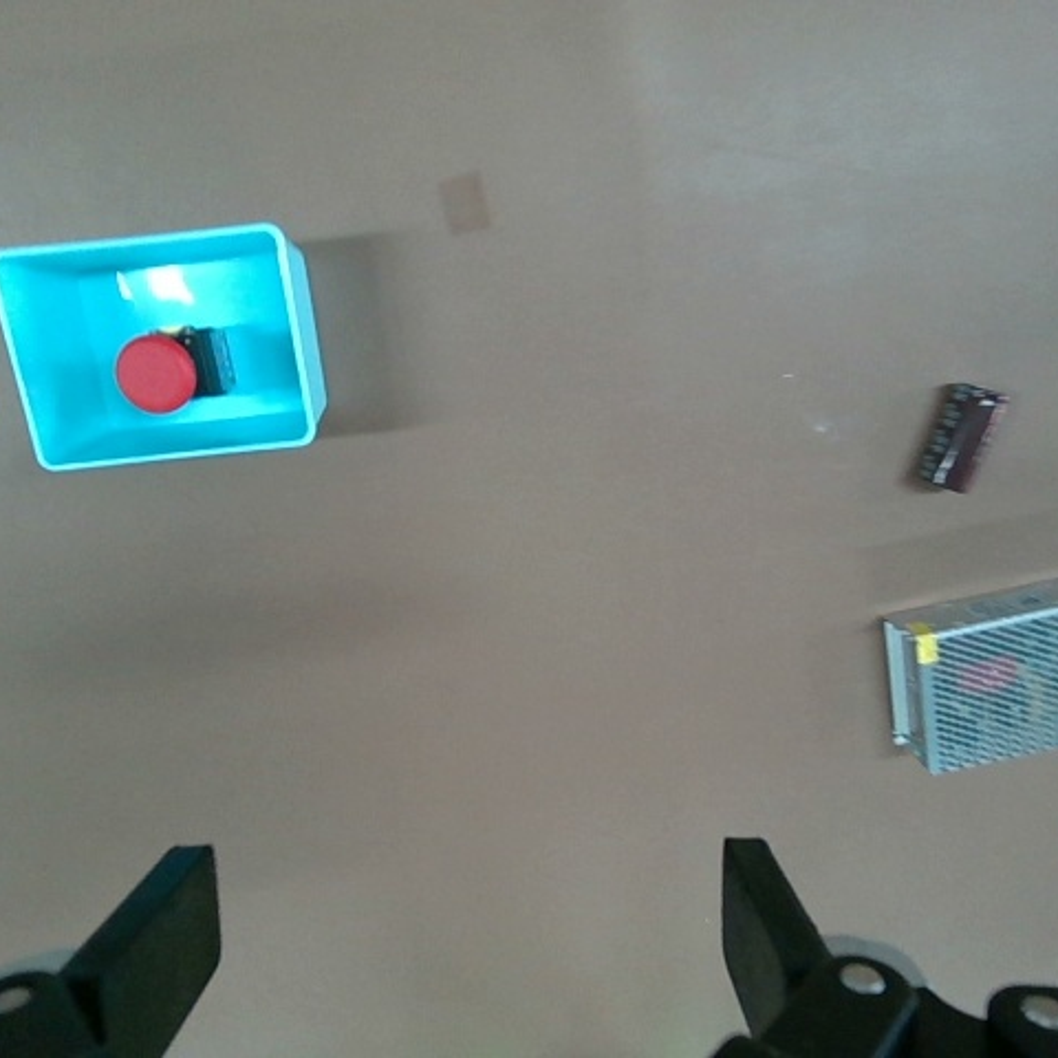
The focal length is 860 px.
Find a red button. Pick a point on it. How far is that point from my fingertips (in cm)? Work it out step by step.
Where the fingertips would meet: pixel (475, 861), depth: about 16.4 cm
Red button: pixel (157, 375), depth: about 41.7 cm
Ahead = object depth - fingertip depth = 41.7 - 16.4 = 25.3 cm
Right of the fingertips: about -17.2 cm
Down from the fingertips: about -14.2 cm
Total distance = sqrt(ahead^2 + right^2 + down^2) = sqrt(25.3^2 + (-17.2)^2 + (-14.2)^2) = 33.7 cm
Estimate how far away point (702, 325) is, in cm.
49.4
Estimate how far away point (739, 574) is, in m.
0.538
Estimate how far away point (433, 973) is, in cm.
61.5
